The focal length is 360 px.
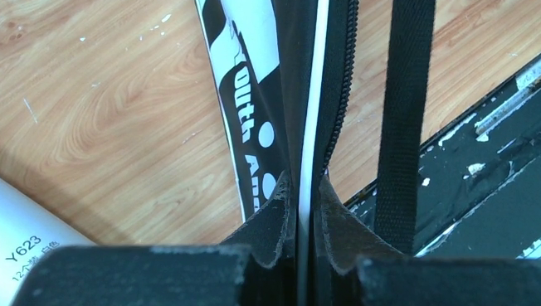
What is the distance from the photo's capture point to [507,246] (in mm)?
279

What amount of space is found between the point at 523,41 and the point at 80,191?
39.2 cm

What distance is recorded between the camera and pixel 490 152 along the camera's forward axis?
0.28m

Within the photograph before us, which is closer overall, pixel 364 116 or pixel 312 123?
pixel 312 123

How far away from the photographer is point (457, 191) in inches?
11.23

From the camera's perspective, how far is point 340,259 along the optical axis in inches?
2.60

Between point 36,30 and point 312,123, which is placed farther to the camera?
point 36,30

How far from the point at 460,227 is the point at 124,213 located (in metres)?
0.27

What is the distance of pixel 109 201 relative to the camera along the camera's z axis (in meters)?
0.30

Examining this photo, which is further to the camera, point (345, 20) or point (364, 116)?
point (364, 116)

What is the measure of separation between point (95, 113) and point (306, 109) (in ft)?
0.82

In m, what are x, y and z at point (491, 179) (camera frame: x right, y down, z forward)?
(0.186, 0.023, 0.283)

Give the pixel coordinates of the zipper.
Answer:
(348, 60)

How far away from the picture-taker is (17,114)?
1.014 ft

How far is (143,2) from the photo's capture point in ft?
1.00

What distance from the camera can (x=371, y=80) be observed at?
0.957 ft

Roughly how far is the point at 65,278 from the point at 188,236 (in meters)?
0.27

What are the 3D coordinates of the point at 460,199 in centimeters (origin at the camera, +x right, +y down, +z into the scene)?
(15.9, 3.9, 28.5)
